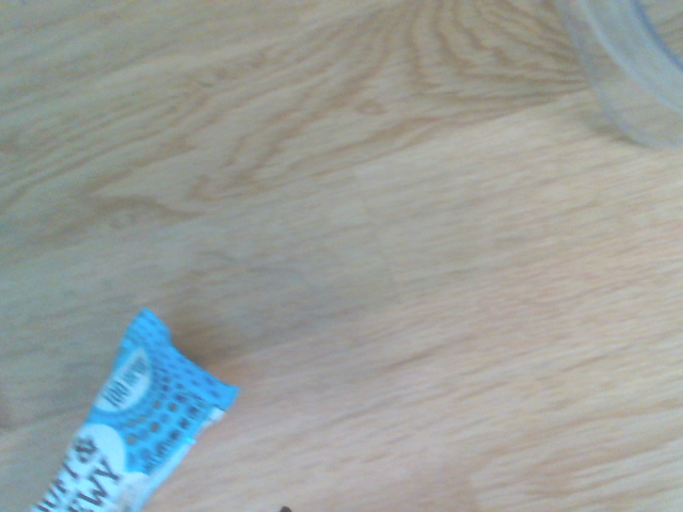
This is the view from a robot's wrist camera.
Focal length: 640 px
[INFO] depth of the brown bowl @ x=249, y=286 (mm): Not visible
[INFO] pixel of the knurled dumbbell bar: Not found
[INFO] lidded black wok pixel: Can't see any lidded black wok
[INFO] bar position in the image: x=132, y=436
